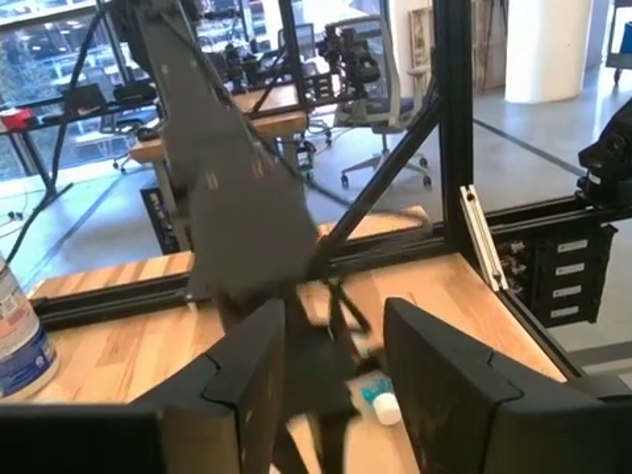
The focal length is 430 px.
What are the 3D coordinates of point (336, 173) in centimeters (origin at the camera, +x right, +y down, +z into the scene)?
(15.7, -50.5, 340.1)

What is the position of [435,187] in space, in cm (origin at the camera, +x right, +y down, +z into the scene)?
(79.6, -33.1, 290.0)

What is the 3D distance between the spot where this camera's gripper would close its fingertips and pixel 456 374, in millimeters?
44

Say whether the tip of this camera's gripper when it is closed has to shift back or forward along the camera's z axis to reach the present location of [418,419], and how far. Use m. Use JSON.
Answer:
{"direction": "back", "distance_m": 0.025}

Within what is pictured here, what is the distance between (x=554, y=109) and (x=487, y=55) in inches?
40.03

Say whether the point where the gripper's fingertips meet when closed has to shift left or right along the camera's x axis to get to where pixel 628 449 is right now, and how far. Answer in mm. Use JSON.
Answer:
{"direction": "right", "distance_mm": 22}

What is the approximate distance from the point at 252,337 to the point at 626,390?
1.481 feet

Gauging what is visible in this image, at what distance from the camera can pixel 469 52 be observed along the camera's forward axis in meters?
0.533

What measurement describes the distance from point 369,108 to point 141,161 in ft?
5.112

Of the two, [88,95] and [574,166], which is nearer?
[574,166]

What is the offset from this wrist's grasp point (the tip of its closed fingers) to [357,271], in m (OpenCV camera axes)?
(0.057, 0.033, 0.547)

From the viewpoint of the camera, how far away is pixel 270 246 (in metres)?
0.207

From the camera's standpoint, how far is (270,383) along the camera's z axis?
0.081 metres

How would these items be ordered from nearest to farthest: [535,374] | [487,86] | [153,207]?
[535,374]
[153,207]
[487,86]

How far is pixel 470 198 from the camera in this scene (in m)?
0.610

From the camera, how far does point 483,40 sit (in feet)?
14.744

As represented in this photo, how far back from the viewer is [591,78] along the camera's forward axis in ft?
14.703

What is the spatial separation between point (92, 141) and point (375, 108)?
114.89 inches

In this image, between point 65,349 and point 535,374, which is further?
point 65,349

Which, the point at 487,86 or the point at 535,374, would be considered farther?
the point at 487,86

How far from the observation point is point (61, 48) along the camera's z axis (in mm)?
3997

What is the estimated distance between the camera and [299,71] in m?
2.031

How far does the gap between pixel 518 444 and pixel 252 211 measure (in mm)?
170

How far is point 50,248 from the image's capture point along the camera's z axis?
3.027m

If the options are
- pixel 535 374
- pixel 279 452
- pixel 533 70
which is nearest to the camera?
pixel 535 374

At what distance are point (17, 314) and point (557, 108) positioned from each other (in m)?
4.577

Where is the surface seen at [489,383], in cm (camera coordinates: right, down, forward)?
(2.6, 2.2, 6.4)
